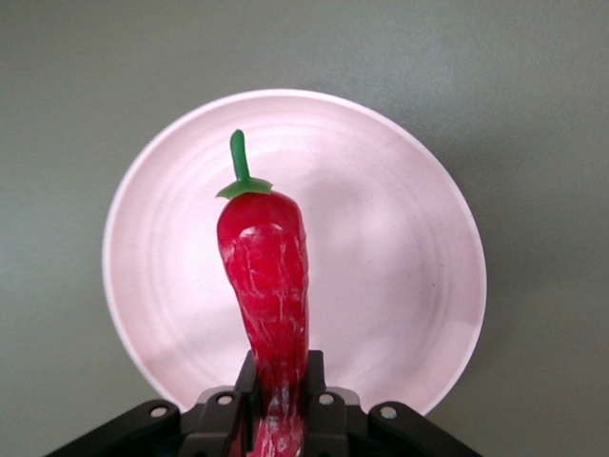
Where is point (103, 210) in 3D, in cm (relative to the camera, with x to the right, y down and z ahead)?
(-12.1, -1.3, 21.7)

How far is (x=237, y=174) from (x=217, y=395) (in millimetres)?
74

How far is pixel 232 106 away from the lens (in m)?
0.168

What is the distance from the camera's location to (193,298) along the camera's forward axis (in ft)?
0.693

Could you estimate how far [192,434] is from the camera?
0.093 meters

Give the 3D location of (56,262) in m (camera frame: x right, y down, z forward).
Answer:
(-0.158, 0.019, 0.230)

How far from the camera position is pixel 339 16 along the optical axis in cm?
17.5

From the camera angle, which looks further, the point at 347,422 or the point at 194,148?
the point at 194,148

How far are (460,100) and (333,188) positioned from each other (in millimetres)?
74

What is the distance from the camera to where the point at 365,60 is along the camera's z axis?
6.99 inches

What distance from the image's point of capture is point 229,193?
0.405ft

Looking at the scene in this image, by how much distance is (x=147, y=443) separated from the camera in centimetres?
10.1

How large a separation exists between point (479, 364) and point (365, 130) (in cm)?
14.5

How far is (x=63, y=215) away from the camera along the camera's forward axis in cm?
22.1

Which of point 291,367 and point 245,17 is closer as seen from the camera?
point 291,367

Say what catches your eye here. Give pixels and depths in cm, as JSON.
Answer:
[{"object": "chili pepper", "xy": [263, 306], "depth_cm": 12.0}, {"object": "pink plate", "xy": [400, 268], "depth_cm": 19.2}]

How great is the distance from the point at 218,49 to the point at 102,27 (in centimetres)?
6.5

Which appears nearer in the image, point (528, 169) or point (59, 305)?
point (528, 169)
